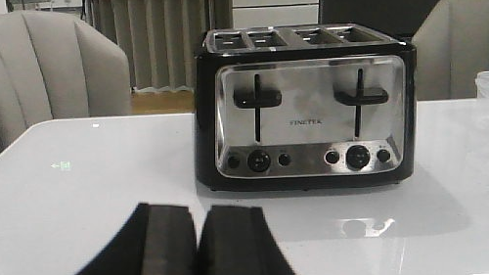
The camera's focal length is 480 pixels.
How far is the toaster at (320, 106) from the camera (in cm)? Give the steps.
Actual size ≈ 24.8 cm
Edges: (196, 109), (414, 104)
Apparent size = sqrt((414 - 196)^2 + (109 - 104)^2) = 218 px
Depth = focal length * actual size / apparent size = 480 * 24.8 / 218 = 54.6 cm
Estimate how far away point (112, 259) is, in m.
0.090
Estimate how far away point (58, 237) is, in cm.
51.5
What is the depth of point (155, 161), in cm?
70.0
